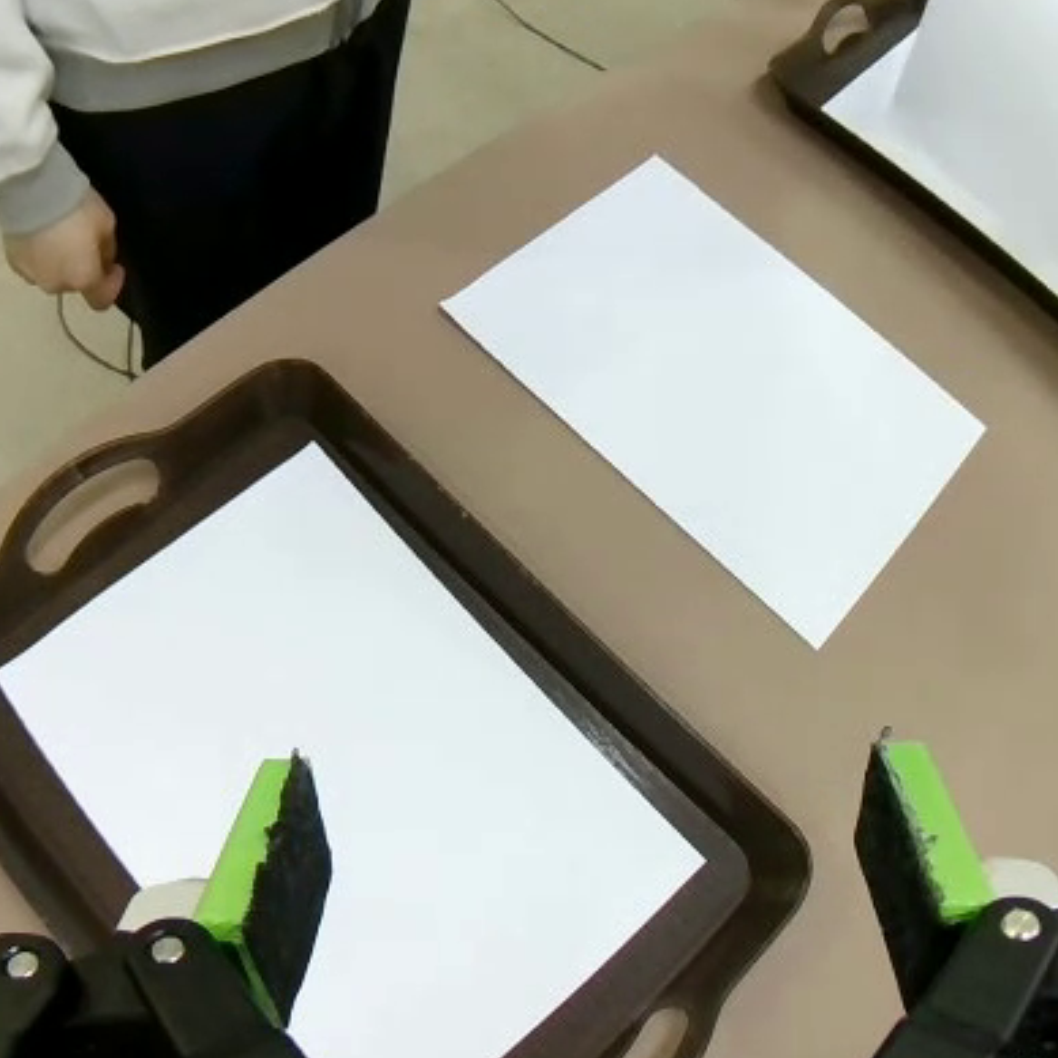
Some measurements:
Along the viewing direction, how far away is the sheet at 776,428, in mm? It's 582 mm away.
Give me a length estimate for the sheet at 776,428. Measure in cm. Probably 29.5 cm.
